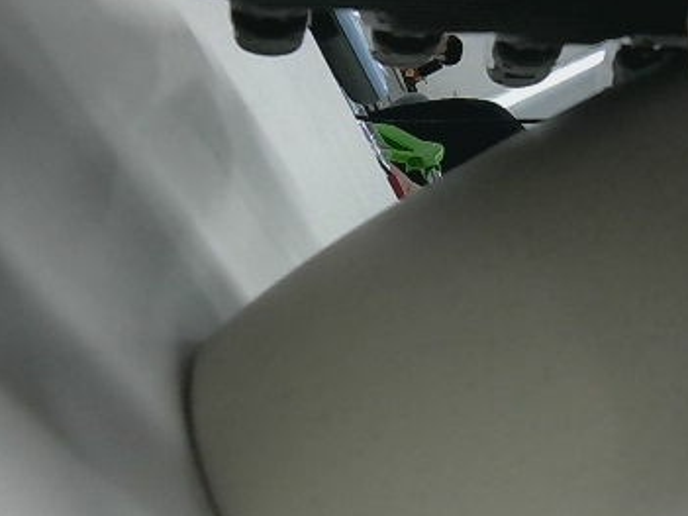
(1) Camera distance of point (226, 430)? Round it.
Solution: 14 centimetres
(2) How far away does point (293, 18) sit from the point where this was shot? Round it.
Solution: 16 centimetres
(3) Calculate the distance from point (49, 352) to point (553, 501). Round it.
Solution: 7 centimetres
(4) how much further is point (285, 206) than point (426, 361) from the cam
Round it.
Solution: 17 centimetres
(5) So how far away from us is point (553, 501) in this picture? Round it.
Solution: 12 centimetres
